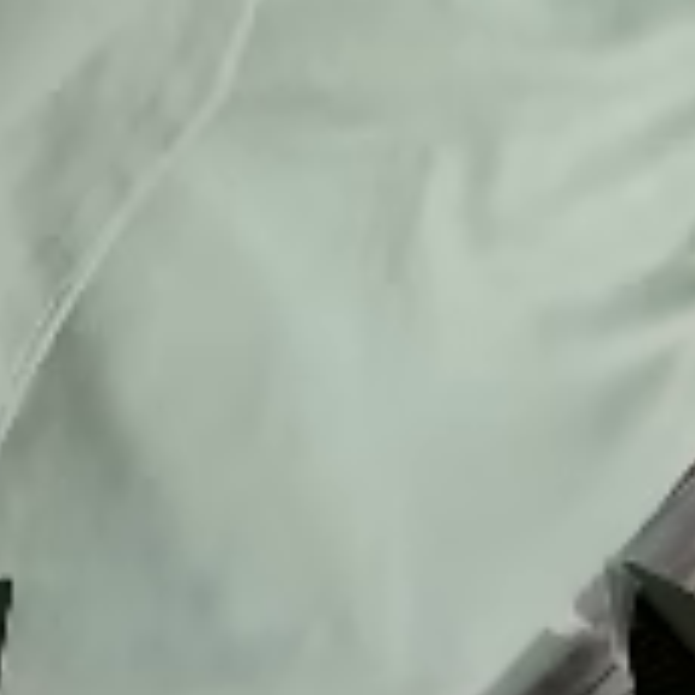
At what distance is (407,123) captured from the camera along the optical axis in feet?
0.90

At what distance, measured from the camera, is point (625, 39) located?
0.32m

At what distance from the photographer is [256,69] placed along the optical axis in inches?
9.19

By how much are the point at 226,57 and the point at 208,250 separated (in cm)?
3.4

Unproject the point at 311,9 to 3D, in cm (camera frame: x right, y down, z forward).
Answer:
(-0.6, -5.4, 23.6)

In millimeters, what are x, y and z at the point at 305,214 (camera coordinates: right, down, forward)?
(-8, -24, 260)

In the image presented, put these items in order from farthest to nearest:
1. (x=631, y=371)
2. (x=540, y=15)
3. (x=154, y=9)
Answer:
(x=631, y=371) > (x=540, y=15) > (x=154, y=9)

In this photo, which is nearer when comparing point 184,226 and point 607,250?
point 184,226

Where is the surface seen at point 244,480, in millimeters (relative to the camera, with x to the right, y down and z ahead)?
(-20, 25, 275)

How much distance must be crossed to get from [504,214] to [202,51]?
4.42 inches

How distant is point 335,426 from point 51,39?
121 mm

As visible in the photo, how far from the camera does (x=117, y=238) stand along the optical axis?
0.727ft

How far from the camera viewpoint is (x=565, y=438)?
38.9cm

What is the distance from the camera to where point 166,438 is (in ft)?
0.82

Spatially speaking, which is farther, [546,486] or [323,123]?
[546,486]

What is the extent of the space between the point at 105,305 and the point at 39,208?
0.075 ft

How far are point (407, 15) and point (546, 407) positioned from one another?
14.4 centimetres

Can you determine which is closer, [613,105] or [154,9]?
[154,9]

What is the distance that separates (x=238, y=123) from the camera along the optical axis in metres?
0.24

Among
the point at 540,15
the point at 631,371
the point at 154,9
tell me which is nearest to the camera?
the point at 154,9

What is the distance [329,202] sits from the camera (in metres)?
0.26

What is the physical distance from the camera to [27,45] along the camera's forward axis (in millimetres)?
192

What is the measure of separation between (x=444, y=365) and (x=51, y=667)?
0.374 ft
